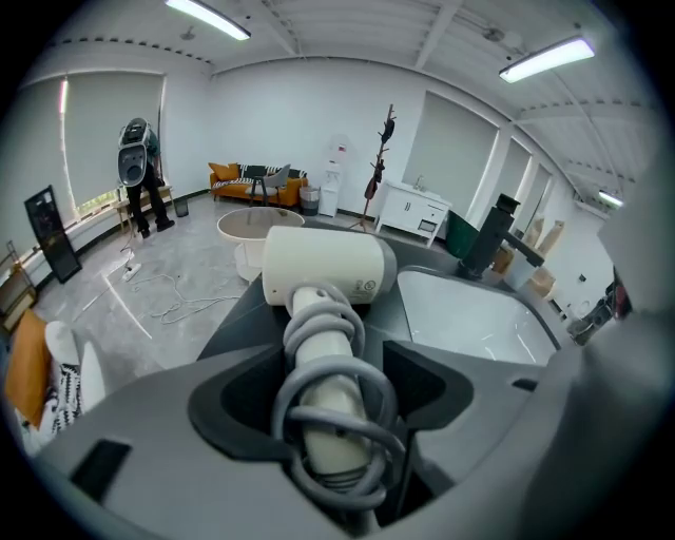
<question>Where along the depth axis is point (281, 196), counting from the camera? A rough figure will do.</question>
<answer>About 7 ft</answer>
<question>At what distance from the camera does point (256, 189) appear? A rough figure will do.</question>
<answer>About 6 ft</answer>
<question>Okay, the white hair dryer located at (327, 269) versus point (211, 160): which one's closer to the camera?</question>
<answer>The white hair dryer located at (327, 269)</answer>
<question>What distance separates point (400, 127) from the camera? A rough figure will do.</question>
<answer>About 6 ft</answer>
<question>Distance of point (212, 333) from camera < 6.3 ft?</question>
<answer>Yes</answer>
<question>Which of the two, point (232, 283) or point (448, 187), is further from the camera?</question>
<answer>Point (448, 187)</answer>
